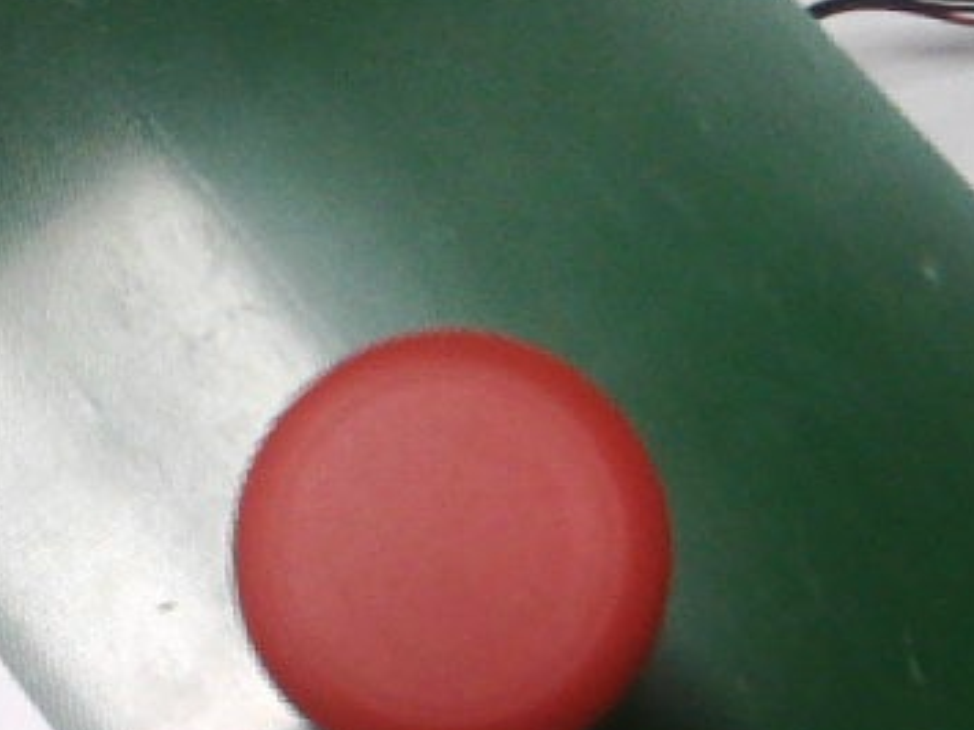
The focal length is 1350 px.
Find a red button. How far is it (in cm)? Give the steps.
Position in the image: (454, 550)
Endpoints: (300, 400), (608, 709)
Span in the image = √((608 − 300)² + (709 − 400)²) = 436 px
True span ≈ 3.3 cm
Distance from the camera = focal length × true span / span in the image = 1350 × 3.3 / 436 = 10.2 cm
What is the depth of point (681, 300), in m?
0.194
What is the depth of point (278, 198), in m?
0.200
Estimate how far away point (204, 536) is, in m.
0.192
